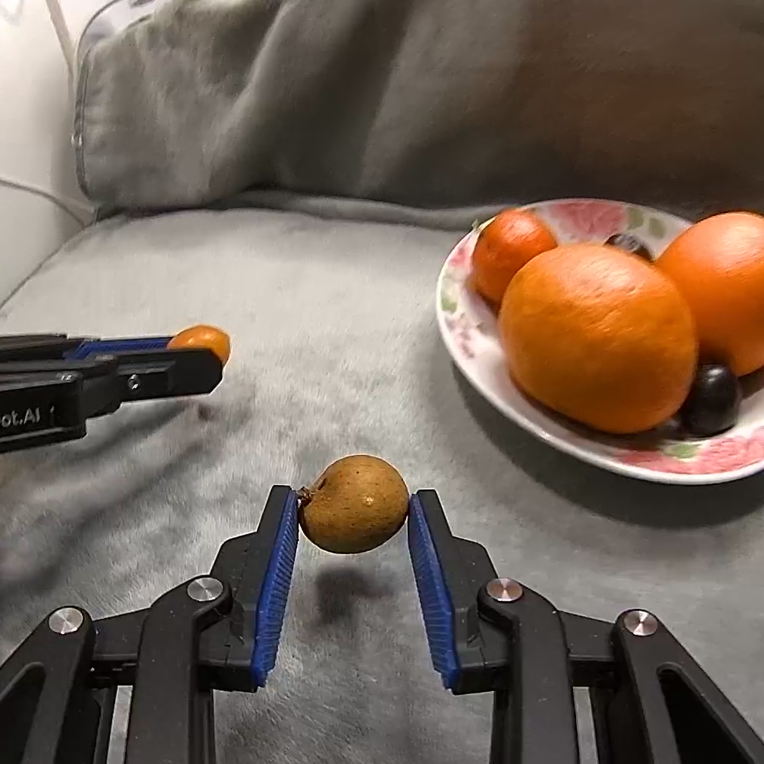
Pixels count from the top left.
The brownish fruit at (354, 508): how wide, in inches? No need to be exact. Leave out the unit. 1
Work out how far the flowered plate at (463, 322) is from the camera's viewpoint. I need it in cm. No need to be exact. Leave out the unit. 18
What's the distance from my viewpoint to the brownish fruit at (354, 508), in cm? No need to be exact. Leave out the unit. 11
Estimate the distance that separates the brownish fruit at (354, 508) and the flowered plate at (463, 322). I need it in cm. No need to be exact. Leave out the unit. 10
